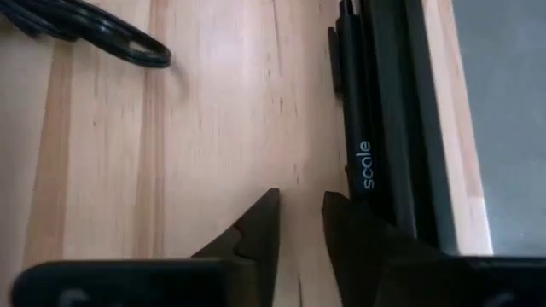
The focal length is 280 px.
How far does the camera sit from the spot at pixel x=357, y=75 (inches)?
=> 4.2in
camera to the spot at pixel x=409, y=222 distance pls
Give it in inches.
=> 3.3in
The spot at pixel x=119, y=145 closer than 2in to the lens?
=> no
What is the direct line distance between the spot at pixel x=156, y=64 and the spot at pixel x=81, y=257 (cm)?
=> 8.5cm
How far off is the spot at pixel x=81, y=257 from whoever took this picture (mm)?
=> 111mm
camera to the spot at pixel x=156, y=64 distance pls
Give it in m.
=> 0.118m
